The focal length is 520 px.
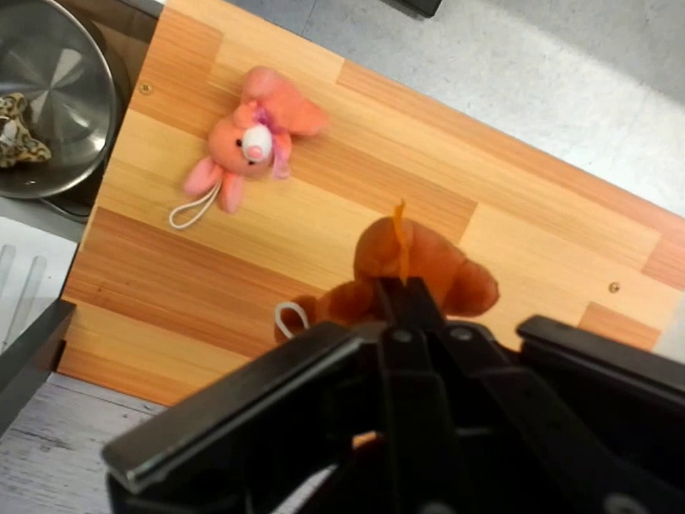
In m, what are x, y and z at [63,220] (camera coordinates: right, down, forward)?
(-0.188, -0.024, 0.344)

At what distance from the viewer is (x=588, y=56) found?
0.966m

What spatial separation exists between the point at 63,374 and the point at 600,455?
330mm

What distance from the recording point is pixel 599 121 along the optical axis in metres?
0.995

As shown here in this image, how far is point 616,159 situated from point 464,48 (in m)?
0.368

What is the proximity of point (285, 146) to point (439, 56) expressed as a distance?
27.40 inches

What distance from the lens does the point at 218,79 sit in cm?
30.9

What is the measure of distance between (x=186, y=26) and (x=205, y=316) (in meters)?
0.176

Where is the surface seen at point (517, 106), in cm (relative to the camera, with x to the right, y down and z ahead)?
(31.5, -27.3, 96.0)

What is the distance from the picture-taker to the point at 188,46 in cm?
30.2

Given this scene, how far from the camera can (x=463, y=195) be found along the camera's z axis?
354mm

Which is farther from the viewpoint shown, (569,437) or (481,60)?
(481,60)

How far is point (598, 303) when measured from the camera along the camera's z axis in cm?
38.7

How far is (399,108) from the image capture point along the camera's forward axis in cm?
33.4

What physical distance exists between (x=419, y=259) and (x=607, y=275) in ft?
0.880

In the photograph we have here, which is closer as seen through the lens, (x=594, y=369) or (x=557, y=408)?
(x=557, y=408)

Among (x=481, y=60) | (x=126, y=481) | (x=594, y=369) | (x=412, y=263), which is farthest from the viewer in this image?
(x=481, y=60)

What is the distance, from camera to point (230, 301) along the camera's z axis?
33.8cm

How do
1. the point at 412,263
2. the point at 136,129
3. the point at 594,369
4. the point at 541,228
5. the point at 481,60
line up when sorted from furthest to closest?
the point at 481,60 → the point at 541,228 → the point at 136,129 → the point at 412,263 → the point at 594,369

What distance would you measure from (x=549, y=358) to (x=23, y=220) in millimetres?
310

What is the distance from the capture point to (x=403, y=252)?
0.559 ft

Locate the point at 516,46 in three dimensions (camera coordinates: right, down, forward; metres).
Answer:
(0.305, -0.371, 0.938)

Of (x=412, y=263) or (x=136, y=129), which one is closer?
(x=412, y=263)
